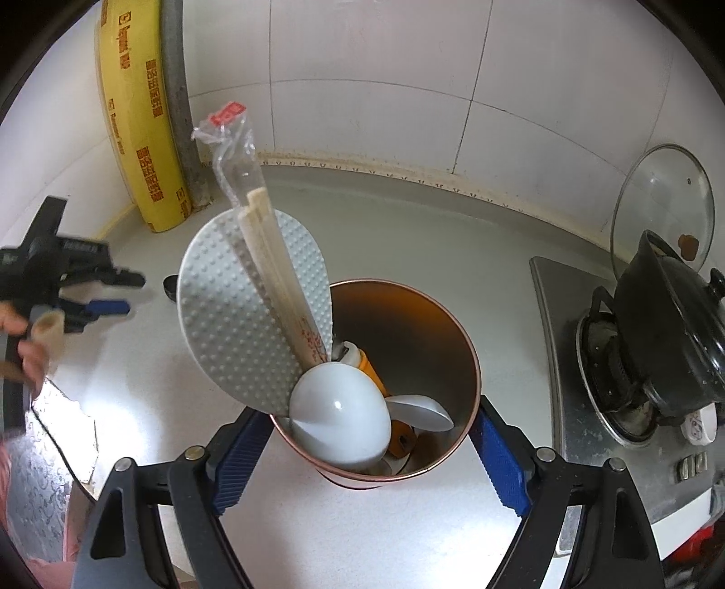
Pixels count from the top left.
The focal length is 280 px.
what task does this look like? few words moving a utensil holder
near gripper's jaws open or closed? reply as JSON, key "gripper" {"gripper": "open"}
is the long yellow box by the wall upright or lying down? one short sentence The yellow box is standing upright.
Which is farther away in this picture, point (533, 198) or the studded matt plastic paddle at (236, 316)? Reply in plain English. Point (533, 198) lies farther out.
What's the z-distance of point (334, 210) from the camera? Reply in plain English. 383 millimeters from the camera.
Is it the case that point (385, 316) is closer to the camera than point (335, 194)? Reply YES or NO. YES
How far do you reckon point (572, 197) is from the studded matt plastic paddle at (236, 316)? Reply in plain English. ~540 millimeters
